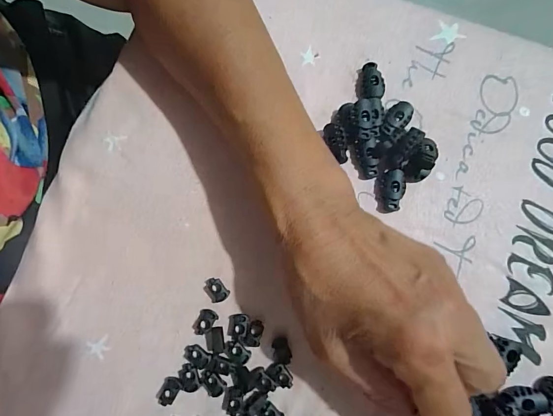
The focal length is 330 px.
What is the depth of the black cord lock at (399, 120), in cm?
24.0
